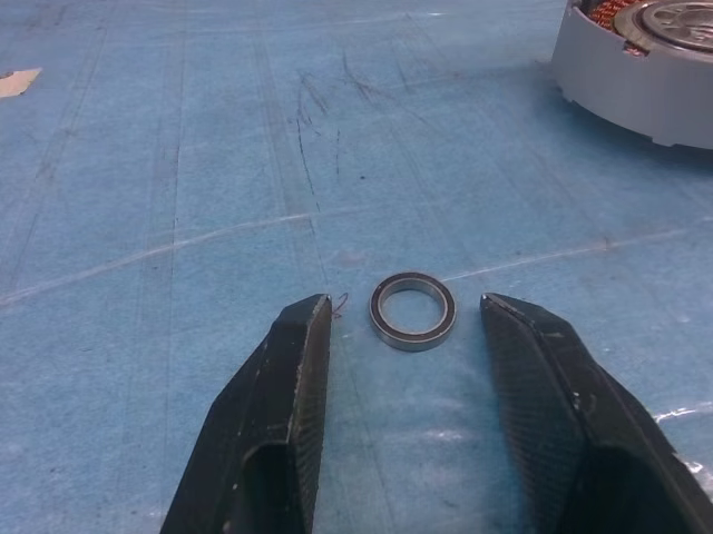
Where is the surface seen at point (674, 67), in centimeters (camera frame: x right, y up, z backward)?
(9.2, 5.9, -12.7)

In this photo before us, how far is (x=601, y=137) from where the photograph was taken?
154mm

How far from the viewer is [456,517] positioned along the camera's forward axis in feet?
0.26

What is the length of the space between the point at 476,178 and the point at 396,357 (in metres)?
0.07

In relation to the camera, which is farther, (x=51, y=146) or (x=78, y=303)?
(x=51, y=146)

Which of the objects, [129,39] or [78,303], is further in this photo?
[129,39]

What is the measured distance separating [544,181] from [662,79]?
0.145ft

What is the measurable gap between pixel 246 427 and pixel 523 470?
0.05 metres

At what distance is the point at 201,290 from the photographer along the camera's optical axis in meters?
0.12

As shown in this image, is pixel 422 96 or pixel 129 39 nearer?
pixel 422 96

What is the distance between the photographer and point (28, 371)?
101mm

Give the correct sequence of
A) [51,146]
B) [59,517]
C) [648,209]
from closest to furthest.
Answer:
[59,517]
[648,209]
[51,146]

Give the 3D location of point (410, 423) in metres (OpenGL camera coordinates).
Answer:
(0.011, -0.032, -0.091)

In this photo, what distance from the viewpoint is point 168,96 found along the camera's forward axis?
0.593 feet

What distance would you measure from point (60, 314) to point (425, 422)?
3.73 inches

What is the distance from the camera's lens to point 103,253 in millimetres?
125

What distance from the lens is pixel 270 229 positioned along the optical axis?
5.07 inches

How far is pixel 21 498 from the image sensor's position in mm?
84

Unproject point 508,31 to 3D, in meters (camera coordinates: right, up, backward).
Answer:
(0.073, 0.117, -0.213)

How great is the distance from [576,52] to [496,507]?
14.7cm

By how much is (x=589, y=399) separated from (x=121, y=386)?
0.09 metres

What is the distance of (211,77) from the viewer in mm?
190

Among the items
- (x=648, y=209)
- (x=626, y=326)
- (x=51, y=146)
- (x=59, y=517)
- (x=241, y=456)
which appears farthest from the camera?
(x=51, y=146)
